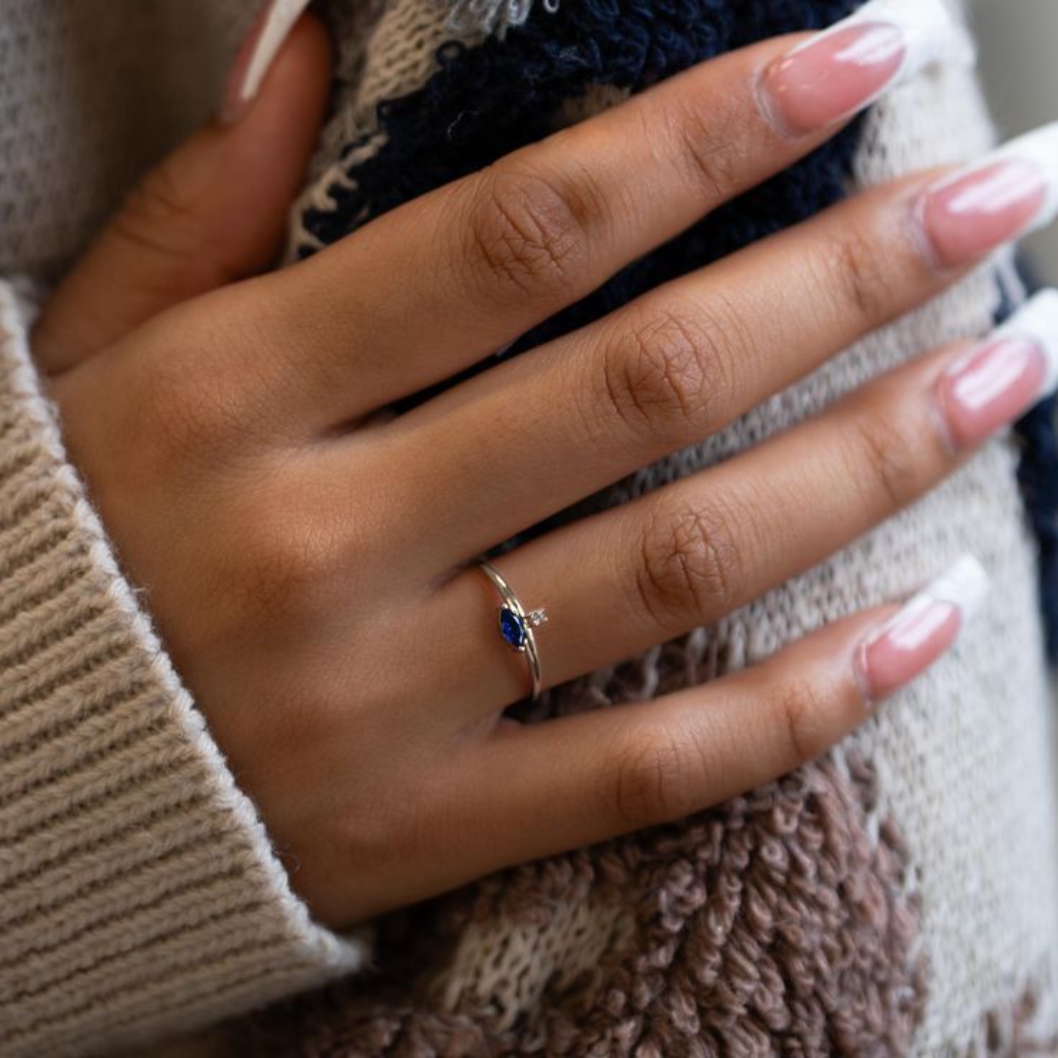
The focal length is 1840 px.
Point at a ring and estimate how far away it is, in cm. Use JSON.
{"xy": [518, 624], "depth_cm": 22.7}
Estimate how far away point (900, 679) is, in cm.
23.2
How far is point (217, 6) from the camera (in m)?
0.26
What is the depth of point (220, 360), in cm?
22.7
